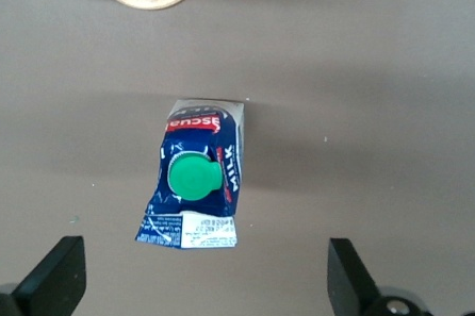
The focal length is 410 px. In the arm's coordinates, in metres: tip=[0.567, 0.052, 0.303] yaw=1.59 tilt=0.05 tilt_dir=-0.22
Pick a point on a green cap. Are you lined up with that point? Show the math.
Green cap: at (194, 176)
Spot straight below the gripper: (219, 174)
Offset right in the image: about -0.016 m
Offset up in the image: about 0.000 m
Image right, in the arm's axes = (cos(yaw), sin(yaw)) = (cos(1.59), sin(1.59)) = (-0.019, 1.000)
Image up, in the arm's axes = (-sin(yaw), cos(yaw)) = (-1.000, -0.019)
Move = offset right * image right + offset up * image up = -0.016 * (-0.019, 1.000) + 0.000 * (-1.000, -0.019) = (0.000, -0.016) m
Goal = tip + move = (0.567, 0.052) + (0.000, -0.016) = (0.567, 0.036) m
Distance to move = sqrt(0.000^2 + (-0.016)^2) = 0.016 m
Lined up (within 0.02 m)? 0.016 < 0.02, so yes
